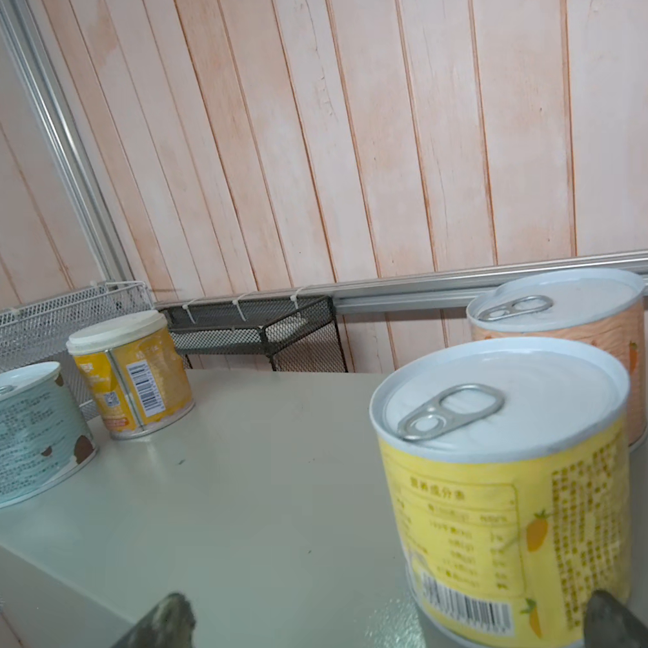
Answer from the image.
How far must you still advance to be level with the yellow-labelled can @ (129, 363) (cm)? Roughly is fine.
22 centimeters
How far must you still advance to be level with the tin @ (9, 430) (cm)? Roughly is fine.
16 centimeters
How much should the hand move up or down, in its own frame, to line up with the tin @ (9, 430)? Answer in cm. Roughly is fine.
6 centimeters down
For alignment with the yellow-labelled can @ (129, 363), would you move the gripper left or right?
Left
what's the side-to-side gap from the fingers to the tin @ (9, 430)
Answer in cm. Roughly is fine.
22 centimeters left
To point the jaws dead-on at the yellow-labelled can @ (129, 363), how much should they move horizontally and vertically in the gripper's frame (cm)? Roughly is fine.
18 centimeters left; 5 centimeters down
